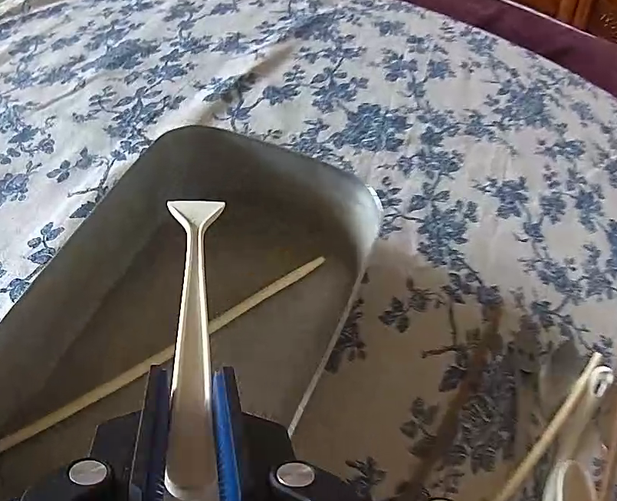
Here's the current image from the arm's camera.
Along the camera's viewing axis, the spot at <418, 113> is 14.5 inches out.
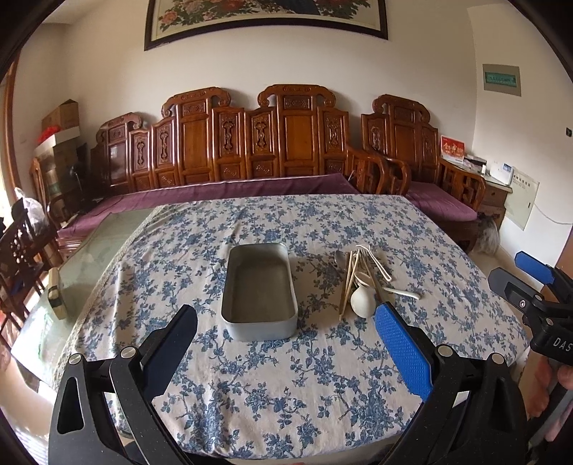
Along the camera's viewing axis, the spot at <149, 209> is 31.4 inches out.
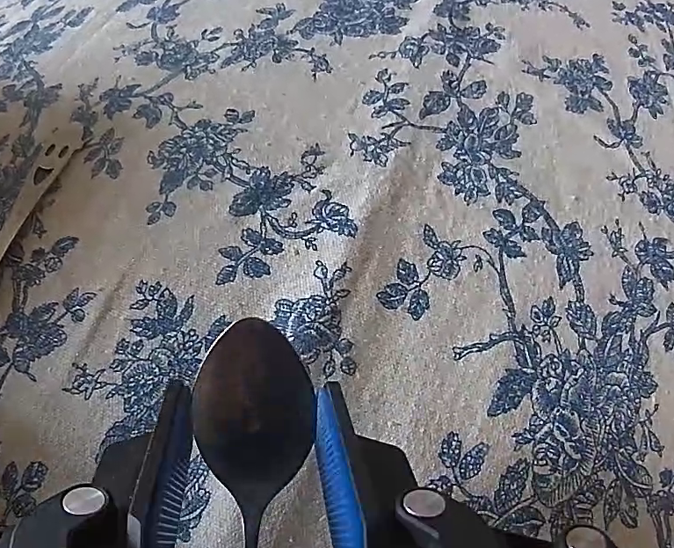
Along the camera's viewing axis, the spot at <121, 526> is 2.8 inches out.
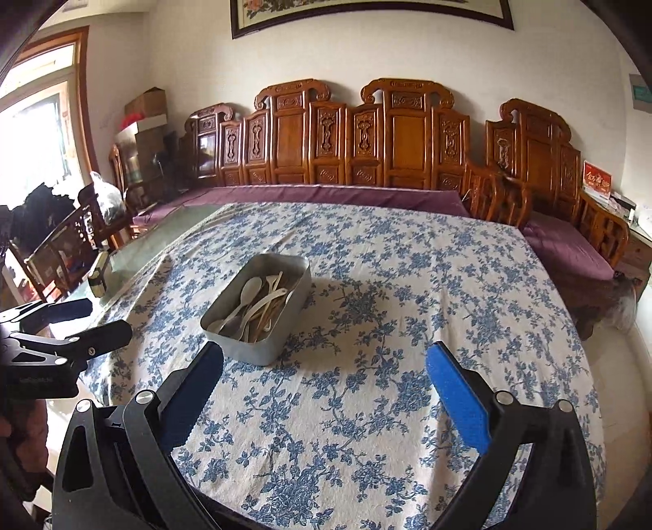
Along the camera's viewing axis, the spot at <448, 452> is 8.2 inches out.
